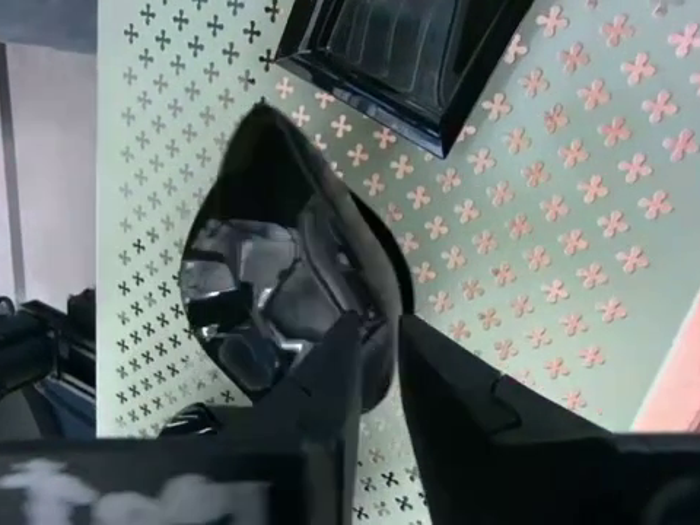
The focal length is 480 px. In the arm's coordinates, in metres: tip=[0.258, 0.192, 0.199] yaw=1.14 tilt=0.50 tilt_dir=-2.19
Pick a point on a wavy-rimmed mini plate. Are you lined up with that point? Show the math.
Wavy-rimmed mini plate: at (264, 277)
Where the gripper would land: (457, 276)
Gap right in the image: about -0.051 m
Gap up in the image: about 0.002 m
Image right, in the arm's axes = (cos(yaw), sin(yaw)) = (cos(1.14), sin(1.14)) = (0.418, 0.909)
Image up, in the arm's axes = (-sin(yaw), cos(yaw)) = (-0.909, 0.418)
Move = gap right * image right + gap up * image up = -0.051 * (0.418, 0.909) + 0.002 * (-0.909, 0.418) = (-0.023, -0.046) m
Goal = tip + move = (0.258, 0.192) + (-0.023, -0.046) = (0.235, 0.146) m
Length of the move = sqrt((-0.023)^2 + (-0.046)^2) = 0.051 m
Lined up (within 0.02 m)? 0.051 >= 0.02, so no
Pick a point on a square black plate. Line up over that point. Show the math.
Square black plate: at (390, 51)
Where the gripper would land: (457, 276)
Gap right in the image: about -0.021 m
Gap up in the image: about 0.069 m
Image right, in the arm's axes = (cos(yaw), sin(yaw)) = (cos(1.14), sin(1.14)) = (0.418, 0.909)
Image up, in the arm's axes = (-sin(yaw), cos(yaw)) = (-0.909, 0.418)
Move = gap right * image right + gap up * image up = -0.021 * (0.418, 0.909) + 0.069 * (-0.909, 0.418) = (-0.071, 0.010) m
Goal = tip + move = (0.258, 0.192) + (-0.071, 0.010) = (0.187, 0.202) m
Length of the move = sqrt((-0.071)^2 + 0.010^2) = 0.072 m
Lined up to begin with (within 0.02 m)? 0.072 >= 0.02, so no
